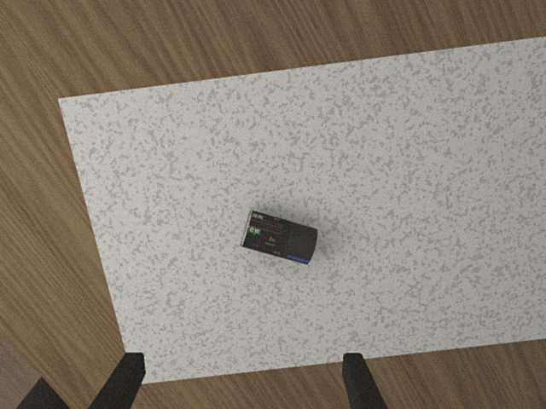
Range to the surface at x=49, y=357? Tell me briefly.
Around 15.4 inches.
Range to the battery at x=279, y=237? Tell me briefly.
Around 12.7 inches.
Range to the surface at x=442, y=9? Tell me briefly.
Around 12.1 inches.
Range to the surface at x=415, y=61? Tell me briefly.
Around 12.4 inches.
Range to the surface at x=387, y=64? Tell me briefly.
Around 12.4 inches.
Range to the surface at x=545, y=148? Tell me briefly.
Around 13.3 inches.
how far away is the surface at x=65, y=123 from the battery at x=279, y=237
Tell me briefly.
~8.0 inches
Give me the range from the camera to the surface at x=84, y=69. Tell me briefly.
Approximately 12.4 inches.
